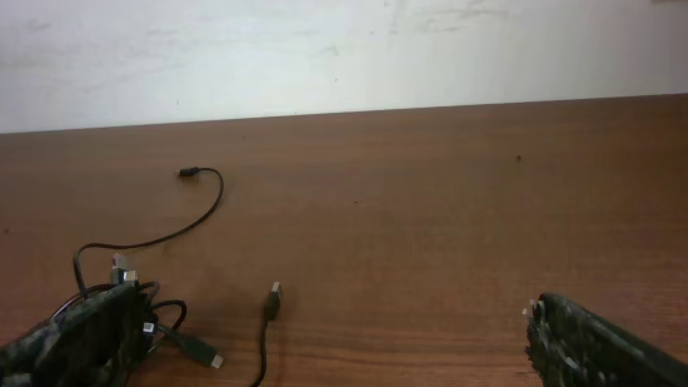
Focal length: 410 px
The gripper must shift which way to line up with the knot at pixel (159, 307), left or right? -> Left.
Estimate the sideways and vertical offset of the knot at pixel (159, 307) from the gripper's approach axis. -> 15.0 centimeters left, 17.7 centimeters down.
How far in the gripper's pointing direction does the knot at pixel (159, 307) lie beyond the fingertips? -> 18.0 centimeters.
